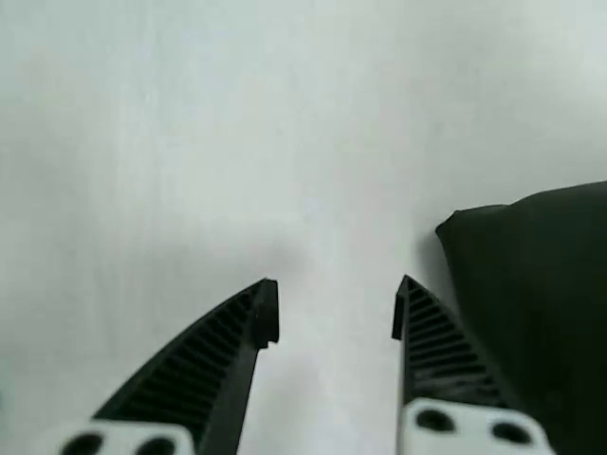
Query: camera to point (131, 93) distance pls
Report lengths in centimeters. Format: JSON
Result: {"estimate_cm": 19.2}
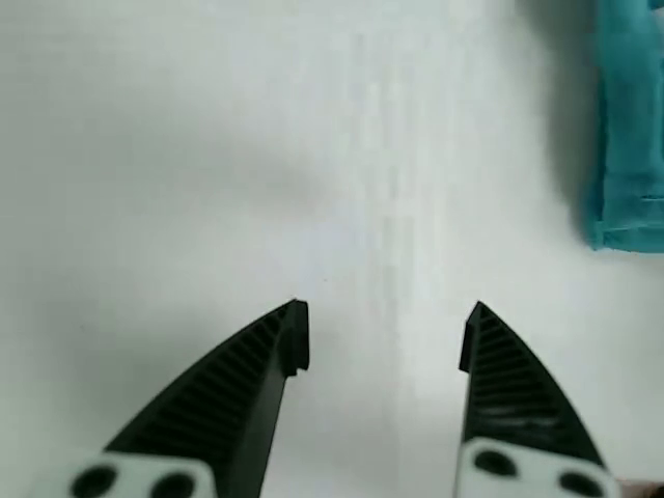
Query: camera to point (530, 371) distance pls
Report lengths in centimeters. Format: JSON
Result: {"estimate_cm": 9.6}
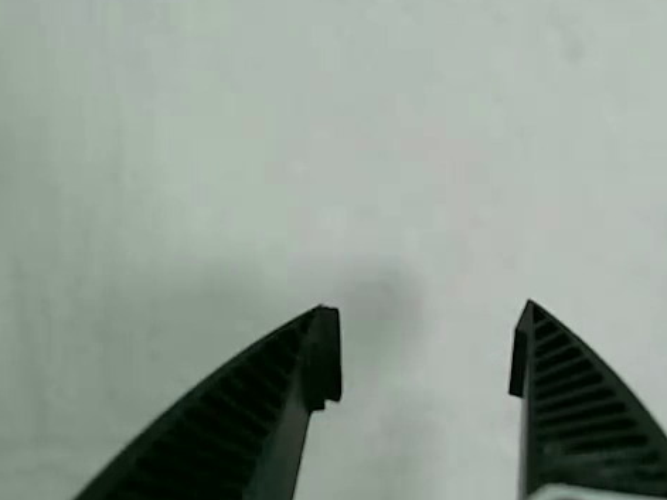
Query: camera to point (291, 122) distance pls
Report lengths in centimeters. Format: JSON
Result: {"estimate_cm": 17.5}
